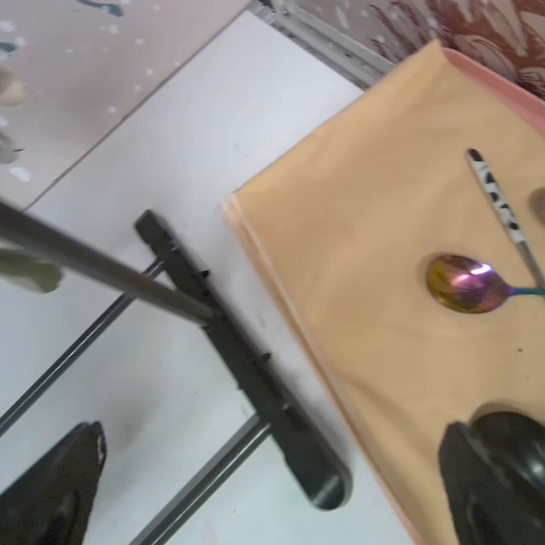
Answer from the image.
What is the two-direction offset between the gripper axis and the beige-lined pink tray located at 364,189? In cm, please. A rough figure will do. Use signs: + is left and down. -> [-9, 3]
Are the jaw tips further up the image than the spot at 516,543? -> yes
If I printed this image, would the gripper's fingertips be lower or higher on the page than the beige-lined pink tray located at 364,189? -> lower
